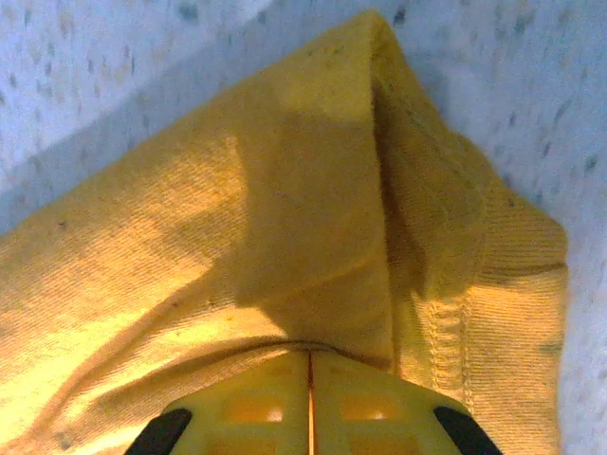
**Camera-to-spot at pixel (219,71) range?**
7.9cm

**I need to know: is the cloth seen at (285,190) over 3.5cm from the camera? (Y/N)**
Y

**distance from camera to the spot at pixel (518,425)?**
8.8cm

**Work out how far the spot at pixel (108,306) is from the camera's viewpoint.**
9.1cm

